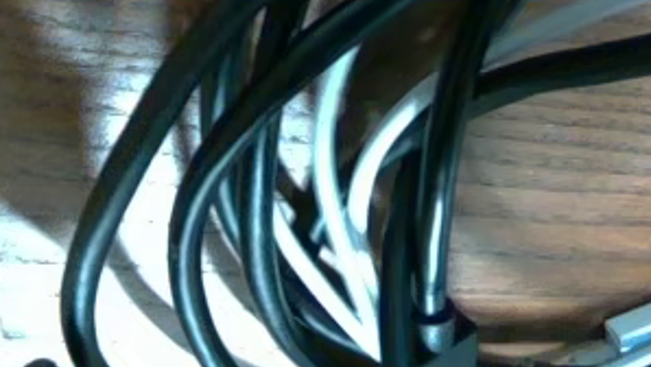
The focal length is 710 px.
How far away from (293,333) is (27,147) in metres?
0.051

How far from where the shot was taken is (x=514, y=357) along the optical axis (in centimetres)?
14.4

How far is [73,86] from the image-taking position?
0.096 metres

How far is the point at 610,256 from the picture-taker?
0.135 metres

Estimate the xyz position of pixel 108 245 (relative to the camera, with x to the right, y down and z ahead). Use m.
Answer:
(-0.031, 0.009, 0.102)

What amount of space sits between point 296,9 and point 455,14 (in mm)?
25

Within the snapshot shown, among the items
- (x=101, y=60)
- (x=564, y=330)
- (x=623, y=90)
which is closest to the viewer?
(x=101, y=60)

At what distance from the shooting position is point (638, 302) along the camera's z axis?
5.64 inches

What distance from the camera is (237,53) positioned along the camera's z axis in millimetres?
91

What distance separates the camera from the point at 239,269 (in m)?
0.118

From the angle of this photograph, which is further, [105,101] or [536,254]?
[536,254]

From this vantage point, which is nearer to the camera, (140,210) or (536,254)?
(140,210)

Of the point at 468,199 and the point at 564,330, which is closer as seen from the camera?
the point at 468,199

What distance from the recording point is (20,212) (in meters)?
0.105

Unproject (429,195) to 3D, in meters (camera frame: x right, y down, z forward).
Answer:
(0.014, 0.002, 0.099)

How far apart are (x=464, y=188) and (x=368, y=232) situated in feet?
0.060

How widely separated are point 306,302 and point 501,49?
0.051 metres

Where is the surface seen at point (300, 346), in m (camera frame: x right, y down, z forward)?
(-0.004, 0.027, 0.119)

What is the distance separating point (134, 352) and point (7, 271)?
2.7 cm

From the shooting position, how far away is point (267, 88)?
0.090 metres

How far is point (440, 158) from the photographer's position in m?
0.098

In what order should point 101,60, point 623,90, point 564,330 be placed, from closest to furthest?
point 101,60, point 623,90, point 564,330
